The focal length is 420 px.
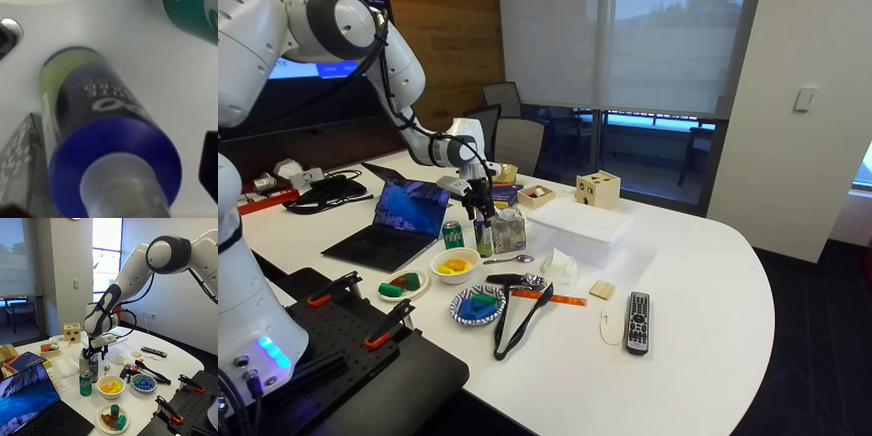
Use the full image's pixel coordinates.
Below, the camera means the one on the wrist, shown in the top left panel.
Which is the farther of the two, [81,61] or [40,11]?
[40,11]

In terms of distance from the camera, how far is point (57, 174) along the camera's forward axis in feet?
0.51

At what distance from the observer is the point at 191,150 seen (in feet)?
1.08

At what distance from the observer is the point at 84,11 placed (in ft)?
0.92

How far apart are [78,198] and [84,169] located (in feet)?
0.04

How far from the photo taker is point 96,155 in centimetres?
15.6

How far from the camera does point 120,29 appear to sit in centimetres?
28.8

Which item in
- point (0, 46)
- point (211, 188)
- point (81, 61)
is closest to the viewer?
point (211, 188)

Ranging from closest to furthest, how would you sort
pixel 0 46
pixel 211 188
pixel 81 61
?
pixel 211 188
pixel 81 61
pixel 0 46

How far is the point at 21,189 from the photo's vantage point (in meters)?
0.19

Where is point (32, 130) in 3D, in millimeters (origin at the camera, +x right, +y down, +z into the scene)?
(-46, 13, 252)

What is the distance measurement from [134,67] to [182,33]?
3.8 centimetres

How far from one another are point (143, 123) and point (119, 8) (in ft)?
0.47

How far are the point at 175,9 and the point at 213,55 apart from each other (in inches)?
2.20

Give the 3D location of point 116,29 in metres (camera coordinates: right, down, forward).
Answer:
(0.004, -0.053, 0.288)

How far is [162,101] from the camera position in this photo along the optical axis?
0.31 m

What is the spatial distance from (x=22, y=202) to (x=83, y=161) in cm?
4.1

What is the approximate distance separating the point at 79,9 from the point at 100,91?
108 mm

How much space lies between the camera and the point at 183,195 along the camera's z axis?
343 millimetres

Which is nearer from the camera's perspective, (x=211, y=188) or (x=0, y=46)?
(x=211, y=188)

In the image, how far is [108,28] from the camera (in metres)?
0.29

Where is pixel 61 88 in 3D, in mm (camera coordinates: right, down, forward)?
(-24, -11, 215)
